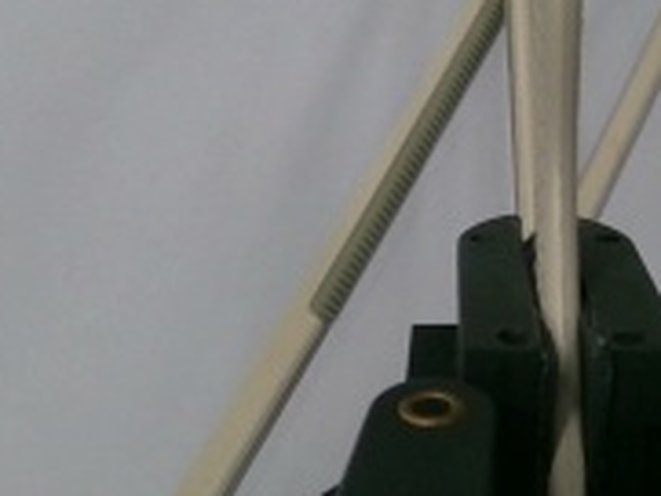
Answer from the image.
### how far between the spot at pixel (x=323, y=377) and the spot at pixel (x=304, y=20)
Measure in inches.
4.8 inches

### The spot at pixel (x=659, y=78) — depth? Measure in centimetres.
19.1 centimetres

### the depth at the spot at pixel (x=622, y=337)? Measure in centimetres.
7.9 centimetres

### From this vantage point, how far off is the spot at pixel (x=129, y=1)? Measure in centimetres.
30.0 centimetres

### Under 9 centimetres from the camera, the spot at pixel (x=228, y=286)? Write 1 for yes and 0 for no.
0

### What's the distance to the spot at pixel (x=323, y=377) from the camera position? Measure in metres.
0.195 metres

